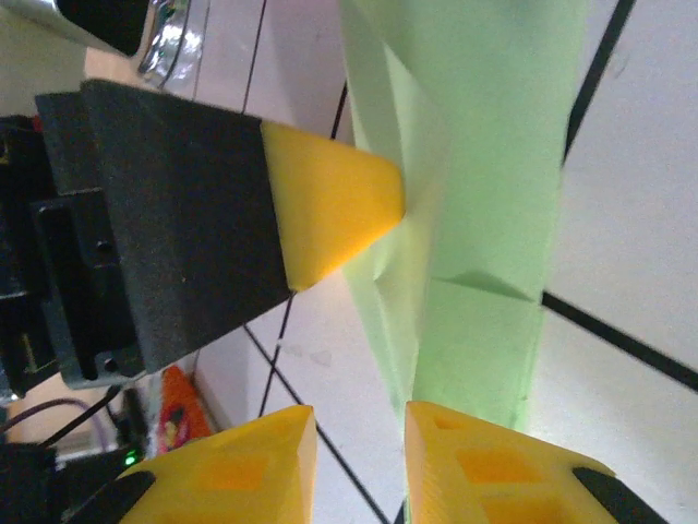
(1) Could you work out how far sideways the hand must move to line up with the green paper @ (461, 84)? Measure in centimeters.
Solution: Around 3.2 cm to the right.
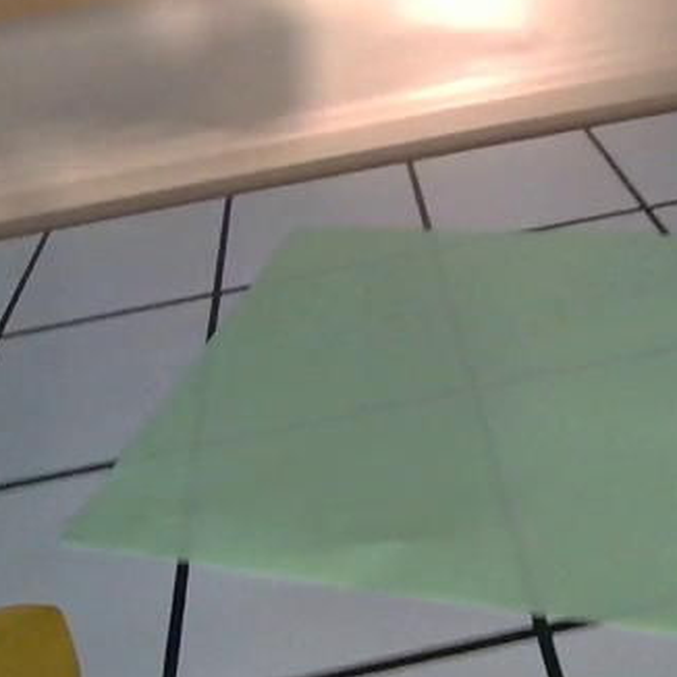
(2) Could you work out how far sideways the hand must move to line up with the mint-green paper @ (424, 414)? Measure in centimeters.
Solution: Around 1.3 cm to the left.
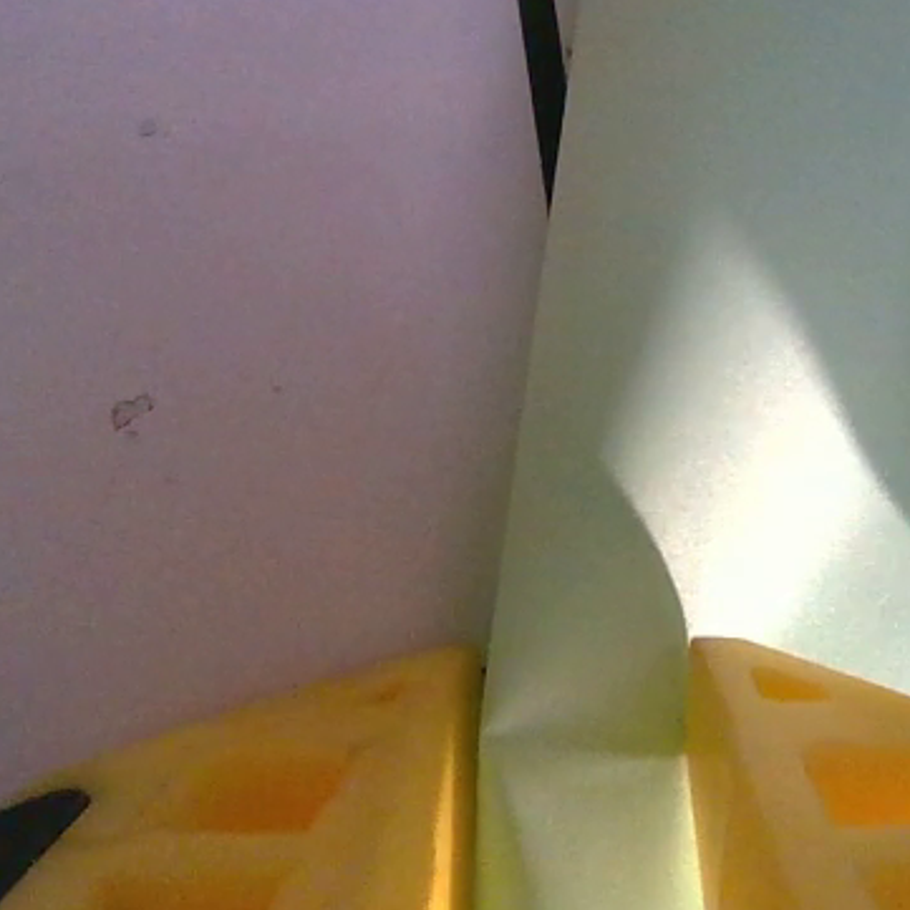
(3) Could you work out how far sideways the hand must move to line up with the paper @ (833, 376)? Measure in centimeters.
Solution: Around 2.8 cm to the right.
